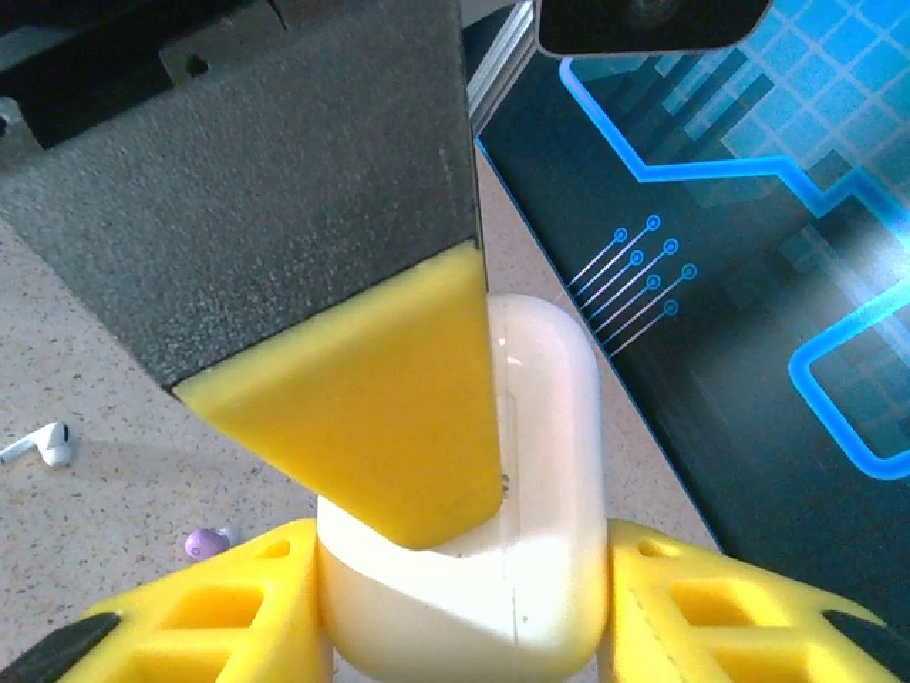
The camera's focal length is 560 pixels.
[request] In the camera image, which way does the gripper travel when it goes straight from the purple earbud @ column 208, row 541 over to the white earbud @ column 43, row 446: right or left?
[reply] left
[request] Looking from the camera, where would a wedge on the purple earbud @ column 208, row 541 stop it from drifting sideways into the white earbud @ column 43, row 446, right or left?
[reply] left
